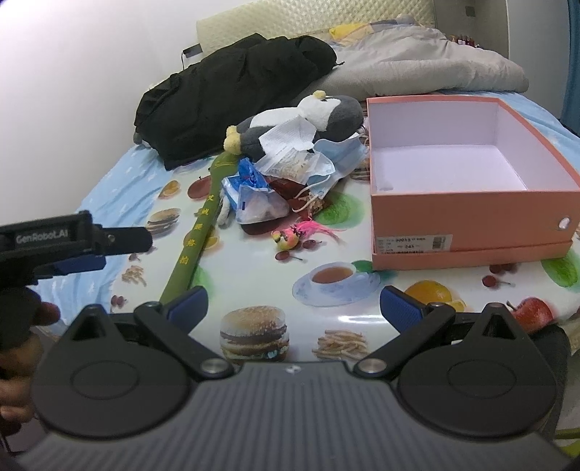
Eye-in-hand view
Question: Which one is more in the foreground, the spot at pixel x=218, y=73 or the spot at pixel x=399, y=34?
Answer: The spot at pixel x=218, y=73

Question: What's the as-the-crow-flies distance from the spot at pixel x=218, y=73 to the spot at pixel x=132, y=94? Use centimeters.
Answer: 136.9 cm

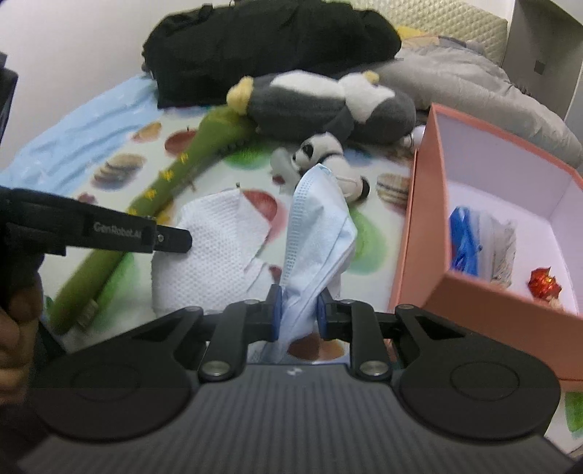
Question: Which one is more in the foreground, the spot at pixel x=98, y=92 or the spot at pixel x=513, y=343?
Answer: The spot at pixel x=513, y=343

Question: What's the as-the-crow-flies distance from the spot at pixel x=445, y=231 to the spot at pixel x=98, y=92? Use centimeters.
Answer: 166.3 cm

